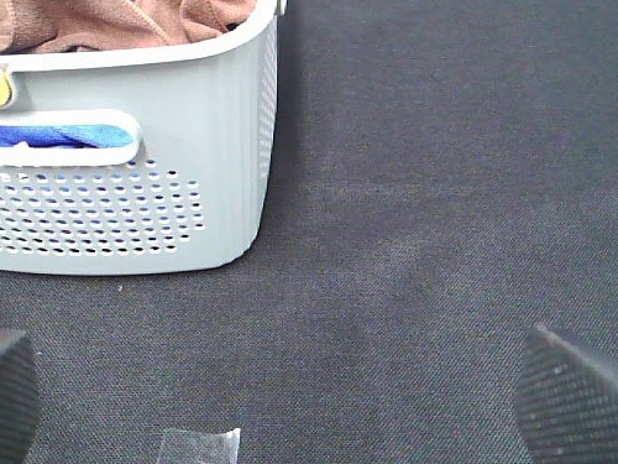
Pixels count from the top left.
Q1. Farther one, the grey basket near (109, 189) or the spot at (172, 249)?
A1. The spot at (172, 249), by depth.

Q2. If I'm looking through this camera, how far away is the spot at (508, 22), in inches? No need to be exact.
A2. 25 in, roughly.

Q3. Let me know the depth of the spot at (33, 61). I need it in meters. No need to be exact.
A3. 0.27 m.

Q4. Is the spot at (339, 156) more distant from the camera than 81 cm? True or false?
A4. false

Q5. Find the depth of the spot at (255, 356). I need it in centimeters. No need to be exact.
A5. Roughly 39 cm from the viewpoint.

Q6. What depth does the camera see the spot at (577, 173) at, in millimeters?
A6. The depth is 496 mm.

